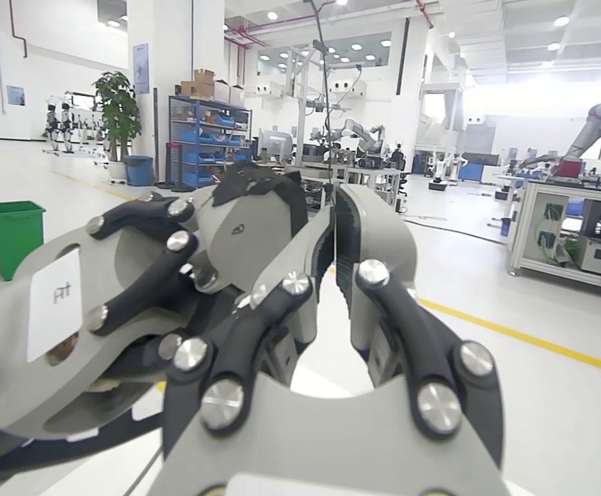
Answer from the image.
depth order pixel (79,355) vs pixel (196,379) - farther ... Pixel (79,355).
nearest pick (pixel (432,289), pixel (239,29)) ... Pixel (432,289).
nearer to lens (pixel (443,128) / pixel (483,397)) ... Pixel (483,397).
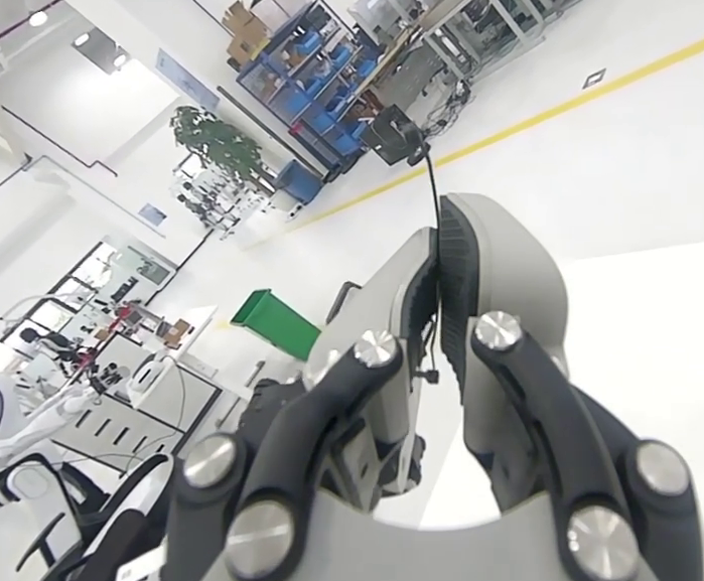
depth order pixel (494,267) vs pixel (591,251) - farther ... Pixel (591,251).
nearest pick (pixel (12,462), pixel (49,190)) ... Pixel (12,462).
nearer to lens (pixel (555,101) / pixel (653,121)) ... Pixel (653,121).
